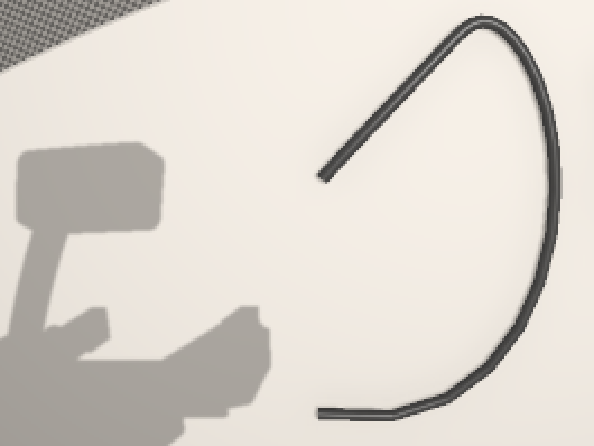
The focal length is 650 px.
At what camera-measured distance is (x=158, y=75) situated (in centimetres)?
30.5

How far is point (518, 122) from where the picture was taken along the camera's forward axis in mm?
307

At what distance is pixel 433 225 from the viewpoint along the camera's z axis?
1.048ft

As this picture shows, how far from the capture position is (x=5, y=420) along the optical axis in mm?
347

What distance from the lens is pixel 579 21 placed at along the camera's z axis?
29.5 centimetres

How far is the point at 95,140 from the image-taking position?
12.27 inches

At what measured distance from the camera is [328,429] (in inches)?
13.60
